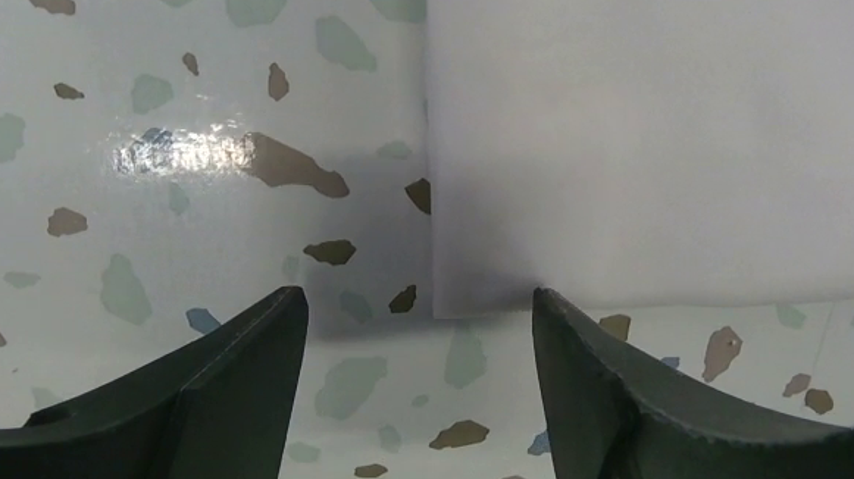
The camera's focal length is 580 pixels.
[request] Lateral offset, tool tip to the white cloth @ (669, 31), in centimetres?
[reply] right 6.3 cm
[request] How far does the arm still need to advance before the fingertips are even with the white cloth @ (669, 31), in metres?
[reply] 0.045 m
